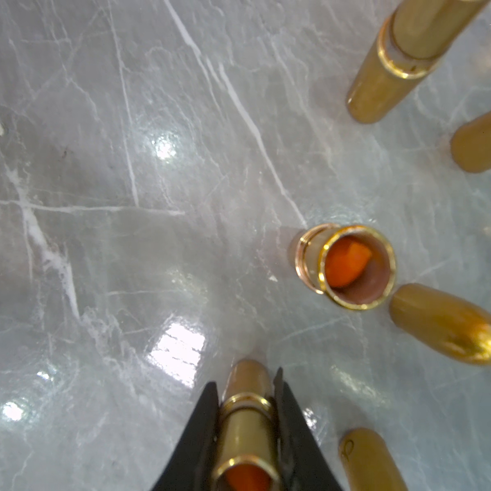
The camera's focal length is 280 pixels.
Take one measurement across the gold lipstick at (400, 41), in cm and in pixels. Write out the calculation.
True size ≈ 1.8 cm
Edge pixels: (382, 26), (433, 69)
Size in the image = sqrt((433 - 382)^2 + (69 - 26)^2) = 67 px
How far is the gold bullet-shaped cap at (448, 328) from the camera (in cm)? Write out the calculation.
True size ≈ 1.7 cm
Edge pixels: (437, 350), (463, 299)
Size in the image = sqrt((463 - 437)^2 + (350 - 299)^2) = 57 px
Depth = focal length * true size / size in the image = 280 * 1.7 / 57 = 8.4 cm
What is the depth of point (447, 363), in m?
0.11
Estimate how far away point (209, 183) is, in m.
0.12
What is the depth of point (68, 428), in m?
0.12
